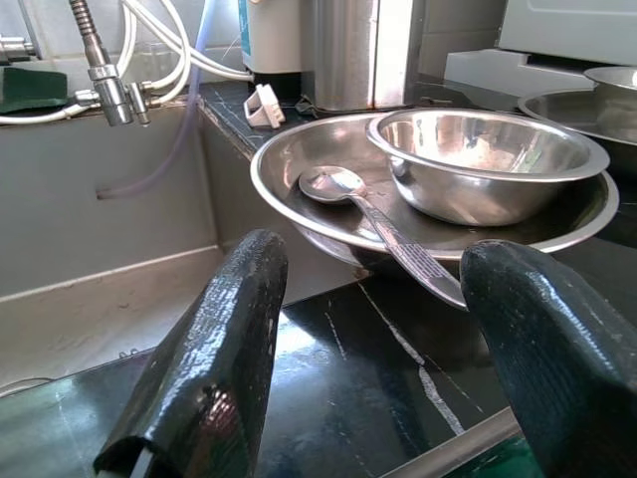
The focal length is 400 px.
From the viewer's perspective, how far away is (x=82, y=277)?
54.0 cm

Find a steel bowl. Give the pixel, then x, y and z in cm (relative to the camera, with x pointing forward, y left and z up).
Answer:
[483, 160], at (24.8, -10.1, 4.5)

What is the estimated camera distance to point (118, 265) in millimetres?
557

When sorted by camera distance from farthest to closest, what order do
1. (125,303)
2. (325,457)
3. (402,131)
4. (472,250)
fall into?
1. (125,303)
2. (402,131)
3. (325,457)
4. (472,250)

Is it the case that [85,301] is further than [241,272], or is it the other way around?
[85,301]

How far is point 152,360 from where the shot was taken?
2.38 inches

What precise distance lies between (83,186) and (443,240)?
460 millimetres

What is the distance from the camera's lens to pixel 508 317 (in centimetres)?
7.9

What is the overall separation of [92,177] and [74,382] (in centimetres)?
41.7

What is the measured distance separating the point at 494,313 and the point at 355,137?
21.2 centimetres

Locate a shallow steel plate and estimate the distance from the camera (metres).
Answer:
(299, 164), 0.259 metres

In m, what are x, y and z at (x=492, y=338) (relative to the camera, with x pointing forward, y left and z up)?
(0.087, -0.038, -0.023)

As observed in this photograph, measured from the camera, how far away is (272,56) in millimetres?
449

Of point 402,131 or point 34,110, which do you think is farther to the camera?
point 34,110

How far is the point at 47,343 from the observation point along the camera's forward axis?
1.482ft

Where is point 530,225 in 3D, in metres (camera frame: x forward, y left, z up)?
(0.207, -0.109, 0.004)

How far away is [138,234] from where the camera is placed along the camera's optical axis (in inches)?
21.64

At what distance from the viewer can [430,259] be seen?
0.15 metres

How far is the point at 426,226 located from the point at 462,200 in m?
0.03
